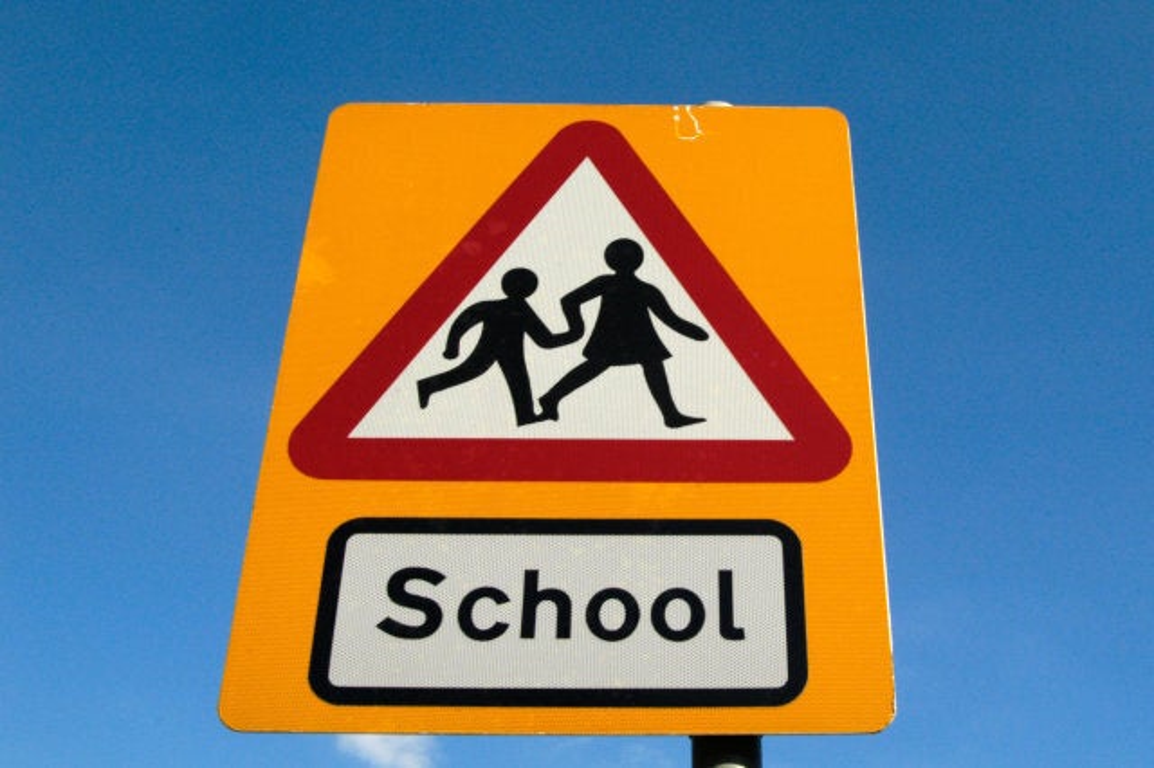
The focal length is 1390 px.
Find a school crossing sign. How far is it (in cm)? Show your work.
Location: (568, 435)
Opposite edges: (406, 727), (752, 110)
Size in pixels = √((752 - 406)² + (727 - 110)²) = 707 px
True size ≈ 85.3 cm
Depth = focal length × true size / size in pixels = 1390 × 85.3 / 707 = 167.7 cm
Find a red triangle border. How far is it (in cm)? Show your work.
Location: (576, 457)
Opposite edges: (321, 397), (787, 354)
Size in pixels = √((787 - 321)² + (397 - 354)²) = 468 px
True size ≈ 57.9 cm
Depth = focal length × true size / size in pixels = 1390 × 57.9 / 468 = 172.0 cm
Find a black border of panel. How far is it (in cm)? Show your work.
Location: (554, 694)
Opposite edges: (320, 619), (803, 619)
Size in pixels = 803 - 320 = 483 px
True size ≈ 53.6 cm
Depth = focal length × true size / size in pixels = 1390 × 53.6 / 483 = 154.3 cm
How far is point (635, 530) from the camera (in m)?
1.599
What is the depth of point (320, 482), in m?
1.652
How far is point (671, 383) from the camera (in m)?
1.709
